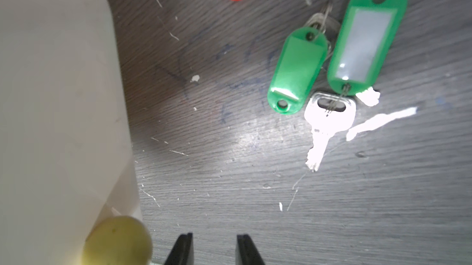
the keys at pixel (326, 117) up/down offset (gripper frame): 3.3 cm up
forward gap from the fingertips along the tool axis to the keys at pixel (326, 117): 5.2 cm
